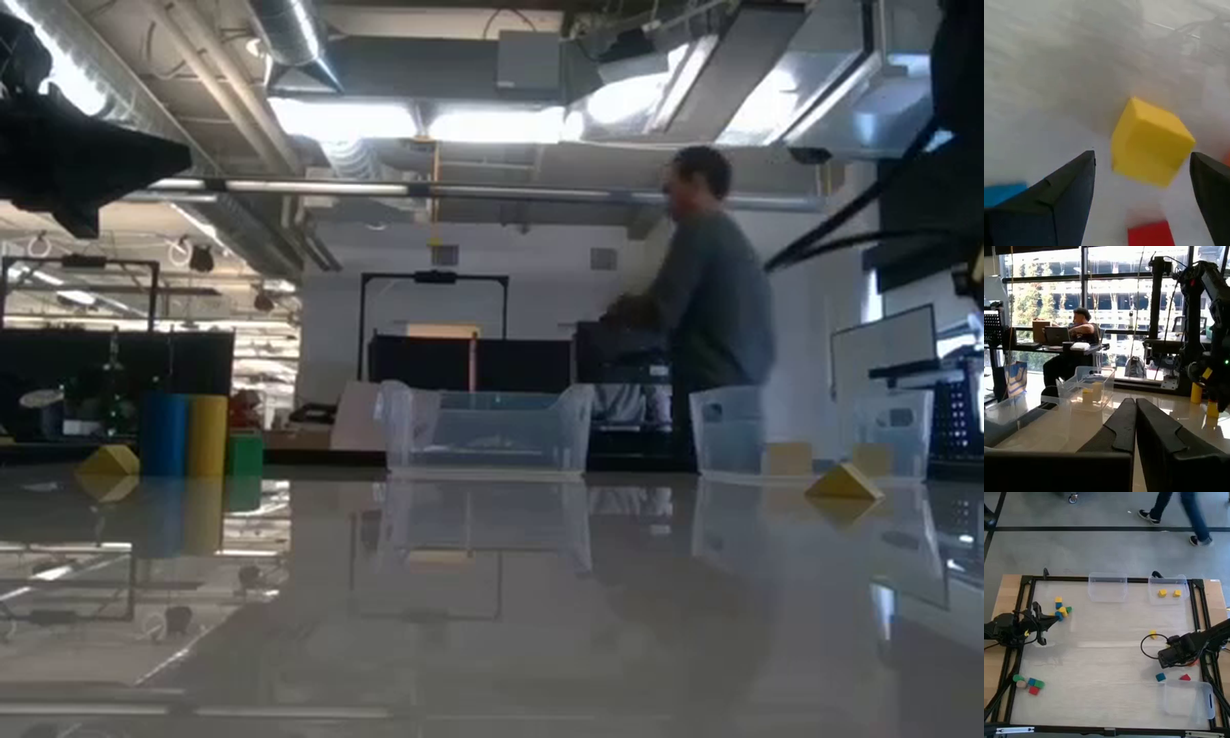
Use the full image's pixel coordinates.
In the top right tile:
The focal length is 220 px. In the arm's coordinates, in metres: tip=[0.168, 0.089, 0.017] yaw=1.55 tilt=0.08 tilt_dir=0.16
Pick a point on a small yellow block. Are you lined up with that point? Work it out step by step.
Small yellow block: pixel (1150, 142)
Going straight down, the gripper lands at: (1146, 160)
Gap right in the image ≈ 0.001 m
Gap up in the image ≈ 0.013 m
Image right, in the arm's axes = (cos(yaw), sin(yaw)) = (cos(1.55), sin(1.55)) = (0.021, 1.000)
Image up, in the arm's axes = (-sin(yaw), cos(yaw)) = (-1.000, 0.021)
Move = gap right · image right + gap up · image up = 0.001 · (0.021, 1.000) + 0.013 · (-1.000, 0.021) = (-0.013, 0.001) m
Goal = tip + move = (0.168, 0.089) + (-0.013, 0.001) = (0.155, 0.090) m
Distance to move = √((-0.013)² + 0.001²) = 0.013 m
Lined up (within 0.02 m)? 0.013 < 0.02, so yes
